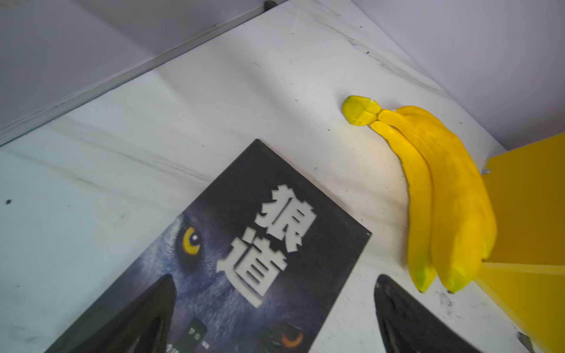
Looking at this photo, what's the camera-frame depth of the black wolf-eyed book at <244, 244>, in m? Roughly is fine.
0.17m

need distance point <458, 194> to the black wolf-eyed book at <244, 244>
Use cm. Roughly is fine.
21cm

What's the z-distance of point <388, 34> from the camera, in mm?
386mm

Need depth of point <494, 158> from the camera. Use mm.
314mm

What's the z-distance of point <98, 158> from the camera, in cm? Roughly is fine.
18cm

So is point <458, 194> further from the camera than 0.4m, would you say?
no

